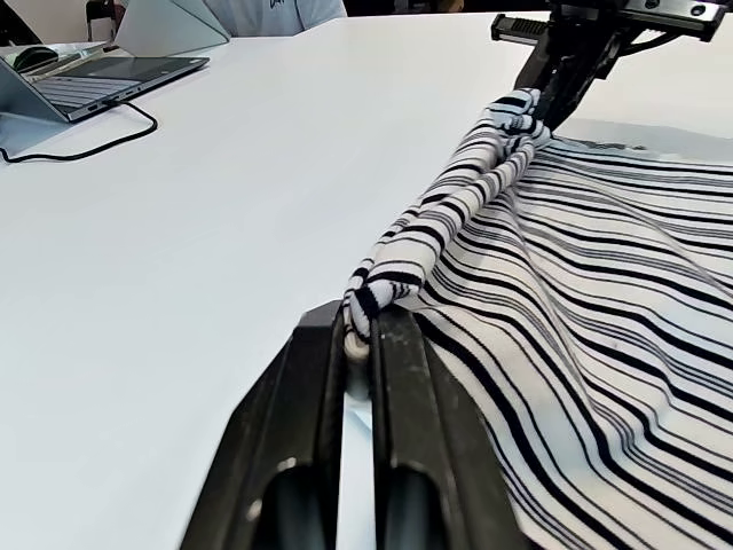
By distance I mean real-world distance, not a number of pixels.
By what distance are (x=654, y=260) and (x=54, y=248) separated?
1.344 feet

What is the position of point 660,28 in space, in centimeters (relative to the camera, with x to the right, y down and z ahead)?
(17.5, -16.0, 20.4)

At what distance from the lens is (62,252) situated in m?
0.269

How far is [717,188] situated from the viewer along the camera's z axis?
0.217m

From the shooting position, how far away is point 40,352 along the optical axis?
0.658 ft

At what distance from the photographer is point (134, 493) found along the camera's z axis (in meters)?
0.142

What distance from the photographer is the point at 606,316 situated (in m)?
0.154

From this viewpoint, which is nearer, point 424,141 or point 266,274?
point 266,274

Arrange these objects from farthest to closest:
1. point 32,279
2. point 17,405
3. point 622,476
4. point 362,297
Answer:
point 32,279 > point 17,405 > point 622,476 > point 362,297

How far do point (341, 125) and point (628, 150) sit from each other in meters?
0.264

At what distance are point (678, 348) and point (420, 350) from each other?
136 mm

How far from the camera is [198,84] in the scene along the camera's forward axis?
55.4cm

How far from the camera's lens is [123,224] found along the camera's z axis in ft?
0.943

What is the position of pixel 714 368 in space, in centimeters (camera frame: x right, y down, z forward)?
(13.6, 2.9, 13.5)

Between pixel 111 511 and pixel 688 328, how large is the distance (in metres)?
0.249

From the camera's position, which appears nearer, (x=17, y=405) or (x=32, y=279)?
(x=17, y=405)

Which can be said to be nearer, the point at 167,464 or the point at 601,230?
the point at 167,464

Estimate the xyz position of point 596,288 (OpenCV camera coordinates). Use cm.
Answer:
(10.9, -0.3, 16.6)

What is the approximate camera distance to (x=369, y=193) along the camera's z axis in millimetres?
278

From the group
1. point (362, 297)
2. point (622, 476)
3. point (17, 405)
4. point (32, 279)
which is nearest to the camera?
point (362, 297)

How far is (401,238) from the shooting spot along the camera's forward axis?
0.335 ft

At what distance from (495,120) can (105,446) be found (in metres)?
0.261

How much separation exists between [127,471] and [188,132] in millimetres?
392
